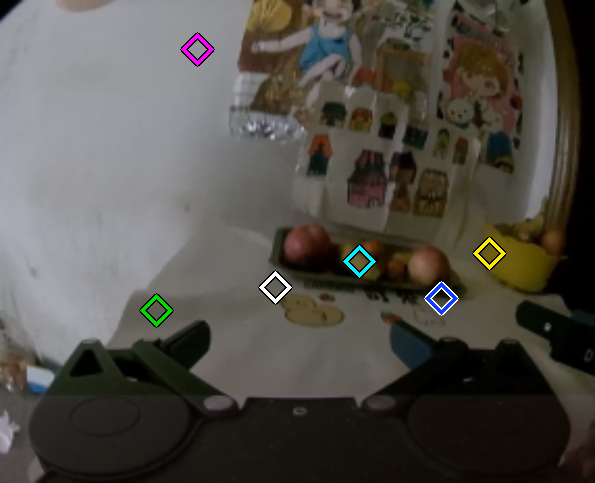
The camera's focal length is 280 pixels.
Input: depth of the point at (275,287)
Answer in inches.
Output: 13.2 inches
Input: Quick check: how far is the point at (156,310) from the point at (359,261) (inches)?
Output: 10.1 inches
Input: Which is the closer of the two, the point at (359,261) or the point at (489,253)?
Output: the point at (359,261)
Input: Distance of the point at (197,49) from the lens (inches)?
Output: 15.8 inches
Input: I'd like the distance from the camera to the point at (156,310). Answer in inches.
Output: 9.5 inches
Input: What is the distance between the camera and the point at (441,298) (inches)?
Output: 14.6 inches
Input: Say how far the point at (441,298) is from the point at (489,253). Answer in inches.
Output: 9.1 inches
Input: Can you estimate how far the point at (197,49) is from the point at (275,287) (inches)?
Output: 18.5 inches
